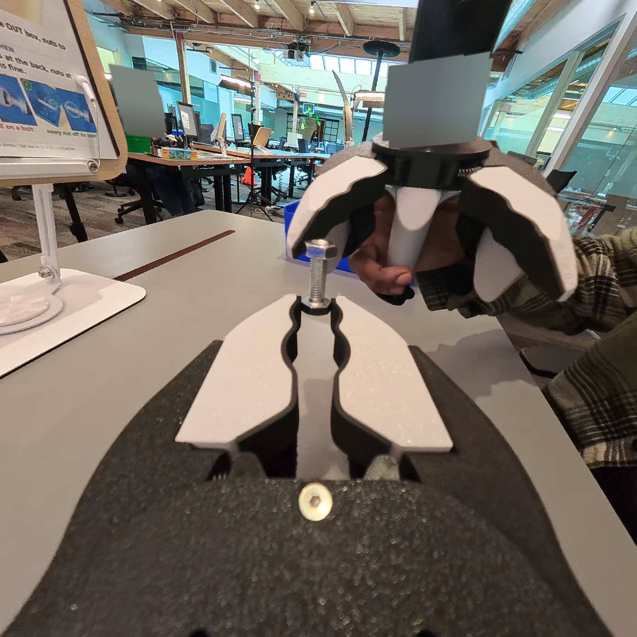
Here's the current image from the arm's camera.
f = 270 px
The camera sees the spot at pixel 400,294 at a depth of 9.2 in.
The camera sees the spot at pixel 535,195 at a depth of 4.9 in.
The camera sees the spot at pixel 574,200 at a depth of 129.4 in.
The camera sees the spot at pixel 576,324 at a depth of 12.5 in.
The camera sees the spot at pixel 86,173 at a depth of 11.2 in.
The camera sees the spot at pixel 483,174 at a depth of 5.6 in.
